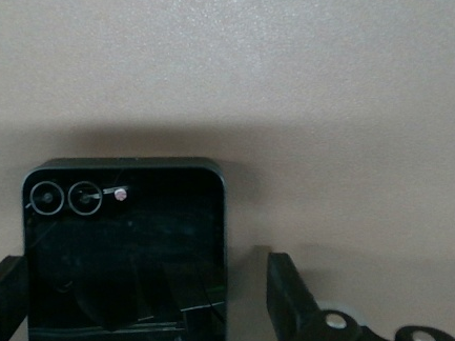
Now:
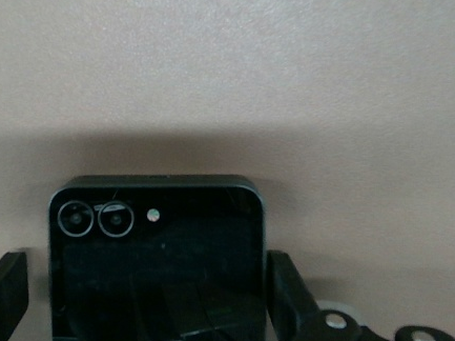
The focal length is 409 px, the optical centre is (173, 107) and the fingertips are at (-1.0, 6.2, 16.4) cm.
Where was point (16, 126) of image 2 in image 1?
out of view
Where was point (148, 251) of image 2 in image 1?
[116, 228]
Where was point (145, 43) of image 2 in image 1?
[114, 32]
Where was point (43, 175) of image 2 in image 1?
[19, 158]
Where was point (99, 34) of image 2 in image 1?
[70, 23]
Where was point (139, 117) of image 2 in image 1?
[109, 102]
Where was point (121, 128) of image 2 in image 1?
[92, 113]
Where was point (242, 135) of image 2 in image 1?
[211, 121]
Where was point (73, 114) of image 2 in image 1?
[46, 100]
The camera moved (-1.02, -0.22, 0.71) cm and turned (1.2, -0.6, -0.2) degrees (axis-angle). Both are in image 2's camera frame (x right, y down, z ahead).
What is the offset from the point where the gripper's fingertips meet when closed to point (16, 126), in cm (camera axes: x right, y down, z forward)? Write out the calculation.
Same point in image 1: out of view, so can't triangulate
Depth by eye ~ 14.8 cm
Right of the camera = (x - centre x) * depth / focal length = (16 - 173) * 14.8 / 409 = -5.7 cm
Down from the camera = (y - centre y) * depth / focal length = (126 - 107) * 14.8 / 409 = 0.7 cm
From the fingertips = (right, down, depth) - fingertips = (-5.7, 0.7, 14.8) - (-1.0, 6.2, 16.4) = (-4.7, -5.5, -1.6) cm
Would closing now pinch that exact spot? no
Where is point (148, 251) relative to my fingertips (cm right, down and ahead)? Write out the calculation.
Same point in image 1: (116, 228)
Lens distortion: small
Corrected for the turn = (116, 228) rotated by (-1.2, 0.6, 0.2) degrees = (120, 237)
Shift in x = 120 - 148 = -28 px
Pixels from centre = 120 - 173 = -53 px
Depth = (focal length * move right - pixels from centre * move ahead) / shift = (409 * (-1.02) - (-53) * 0.71) / (-28) = (-417.18 - (-37.63)) / (-28) = -379.55 / (-28) = 13.6 cm
Right of the camera = (x - centre x) * depth / focal length = (148 - 173) * 13.6 / 409 = -0.8 cm
Down from the camera = (y - centre y) * depth / focal length = (251 - 107) * 13.6 / 409 = 4.8 cm
From the fingertips = (right, down, depth) - fingertips = (-0.8, 4.8, 13.6) - (-1.0, 6.2, 16.4) = (0.2, -1.4, -2.8) cm
Would closing now pinch that exact spot? maybe
